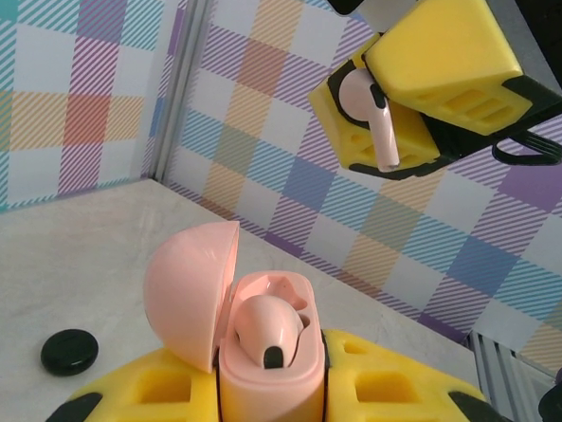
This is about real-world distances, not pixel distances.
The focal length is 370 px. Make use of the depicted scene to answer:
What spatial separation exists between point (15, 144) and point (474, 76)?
61.7cm

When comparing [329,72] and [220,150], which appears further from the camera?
[220,150]

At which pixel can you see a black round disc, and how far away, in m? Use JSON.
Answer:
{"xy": [68, 352], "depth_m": 0.342}

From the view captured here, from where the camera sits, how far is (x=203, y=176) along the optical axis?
0.842 m

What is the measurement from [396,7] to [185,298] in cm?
17.8

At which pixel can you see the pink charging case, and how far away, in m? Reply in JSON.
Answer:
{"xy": [269, 382], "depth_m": 0.060}

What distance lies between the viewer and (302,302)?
83mm

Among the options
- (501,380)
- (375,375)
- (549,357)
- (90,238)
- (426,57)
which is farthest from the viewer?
(549,357)

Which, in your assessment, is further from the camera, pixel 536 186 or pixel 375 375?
pixel 536 186

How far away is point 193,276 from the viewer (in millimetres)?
64

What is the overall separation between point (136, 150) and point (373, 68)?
2.505 ft

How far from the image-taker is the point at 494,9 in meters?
0.103

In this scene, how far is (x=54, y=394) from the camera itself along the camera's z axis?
1.054ft

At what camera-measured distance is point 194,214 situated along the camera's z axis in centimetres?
72.7

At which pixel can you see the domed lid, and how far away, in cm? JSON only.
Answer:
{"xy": [190, 292], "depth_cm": 6.2}

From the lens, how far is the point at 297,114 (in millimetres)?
732

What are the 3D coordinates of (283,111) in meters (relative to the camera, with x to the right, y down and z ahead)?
(0.005, -0.198, 0.741)

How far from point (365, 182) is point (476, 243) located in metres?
0.222

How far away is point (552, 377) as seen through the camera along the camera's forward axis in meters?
0.647

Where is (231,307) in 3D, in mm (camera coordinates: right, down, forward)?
(-10, 20, 77)
